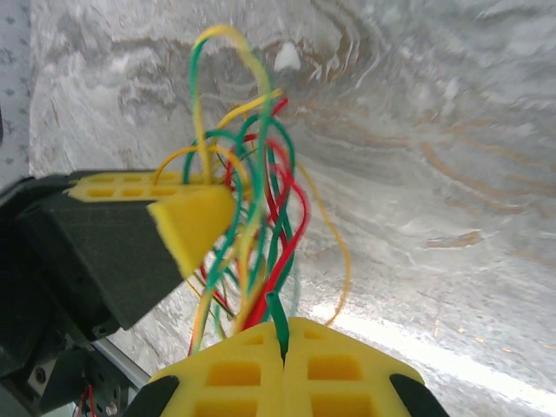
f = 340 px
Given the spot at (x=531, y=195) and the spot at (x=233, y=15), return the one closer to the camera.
The spot at (x=531, y=195)
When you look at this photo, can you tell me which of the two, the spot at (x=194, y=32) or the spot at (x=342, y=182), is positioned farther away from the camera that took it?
The spot at (x=194, y=32)
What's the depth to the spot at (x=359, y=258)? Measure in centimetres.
Approx. 19.1cm
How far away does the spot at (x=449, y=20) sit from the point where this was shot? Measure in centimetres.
Approx. 15.8cm
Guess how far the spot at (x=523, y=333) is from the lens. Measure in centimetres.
Approx. 14.4cm
